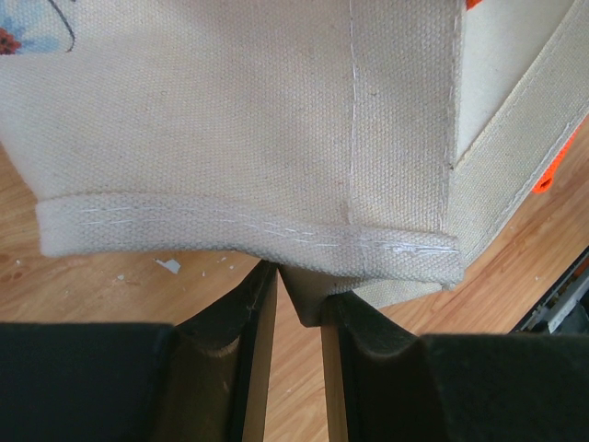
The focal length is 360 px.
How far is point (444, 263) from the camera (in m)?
0.094
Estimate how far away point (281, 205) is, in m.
0.096
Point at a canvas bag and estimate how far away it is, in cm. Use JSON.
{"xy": [295, 133], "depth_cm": 9.7}
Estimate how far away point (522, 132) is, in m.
0.143
